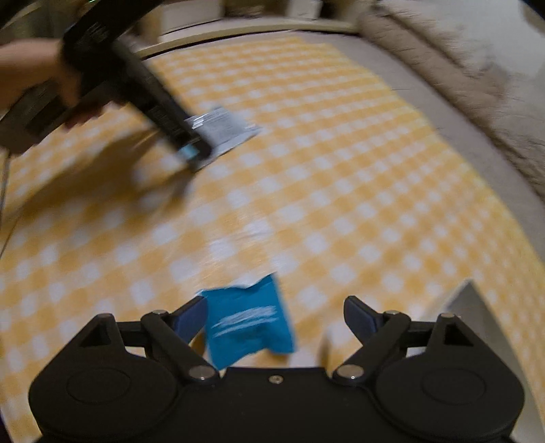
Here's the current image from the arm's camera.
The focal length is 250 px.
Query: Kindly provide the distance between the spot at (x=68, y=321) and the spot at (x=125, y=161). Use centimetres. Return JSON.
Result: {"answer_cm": 17.8}
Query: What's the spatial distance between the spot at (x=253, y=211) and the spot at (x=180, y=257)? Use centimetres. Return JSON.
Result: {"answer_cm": 8.2}
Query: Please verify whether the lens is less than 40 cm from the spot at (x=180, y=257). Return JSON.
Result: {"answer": true}
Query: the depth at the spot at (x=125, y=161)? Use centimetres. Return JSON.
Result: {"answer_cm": 23.7}
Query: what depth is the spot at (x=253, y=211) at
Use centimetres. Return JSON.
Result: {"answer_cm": 24.2}
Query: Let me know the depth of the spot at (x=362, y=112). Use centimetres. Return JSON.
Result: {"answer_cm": 36.6}
